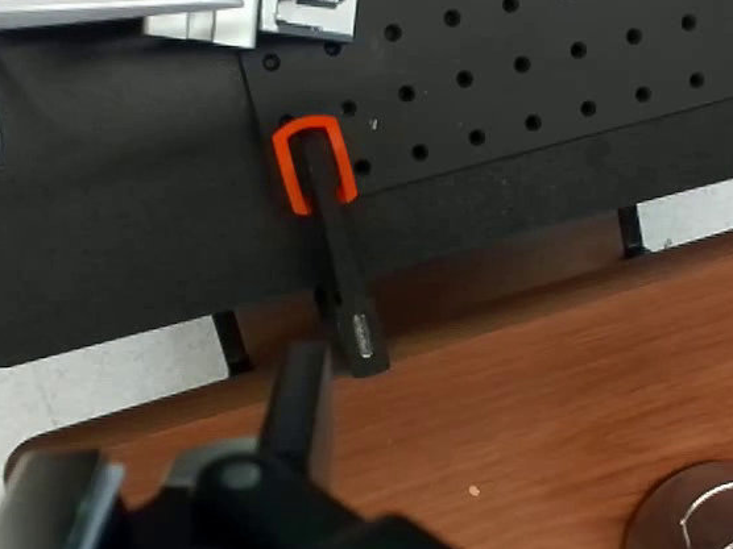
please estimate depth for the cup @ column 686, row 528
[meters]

0.398 m

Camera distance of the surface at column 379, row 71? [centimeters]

38.8 cm

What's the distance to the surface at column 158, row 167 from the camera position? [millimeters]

393 mm

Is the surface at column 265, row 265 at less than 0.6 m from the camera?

yes

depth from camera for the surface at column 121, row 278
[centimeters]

40.4 cm

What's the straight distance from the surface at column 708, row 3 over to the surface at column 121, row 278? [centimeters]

27.2 cm

